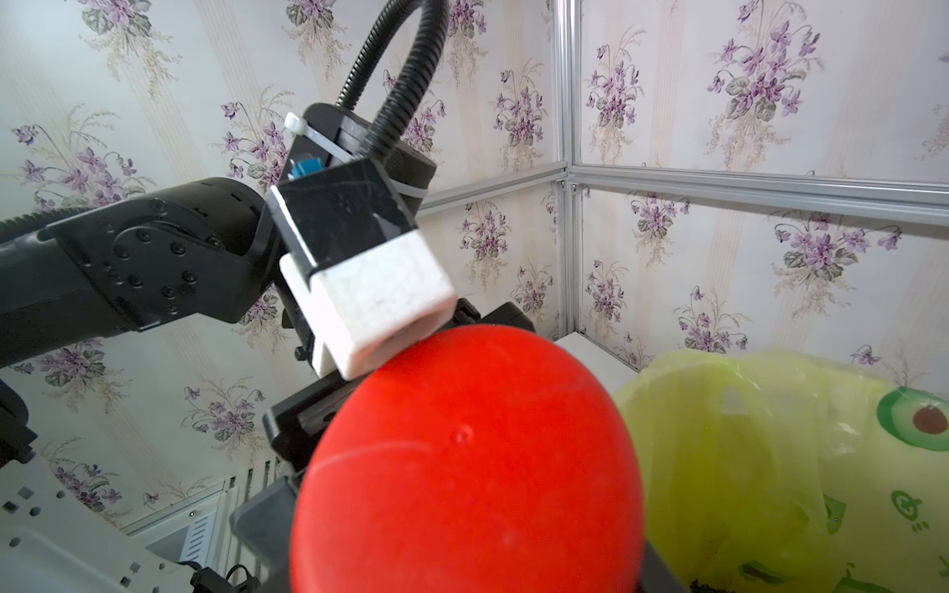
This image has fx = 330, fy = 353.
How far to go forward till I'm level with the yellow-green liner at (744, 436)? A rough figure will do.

14 centimeters

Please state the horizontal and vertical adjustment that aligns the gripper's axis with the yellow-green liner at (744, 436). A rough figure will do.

23 centimeters right / 14 centimeters down

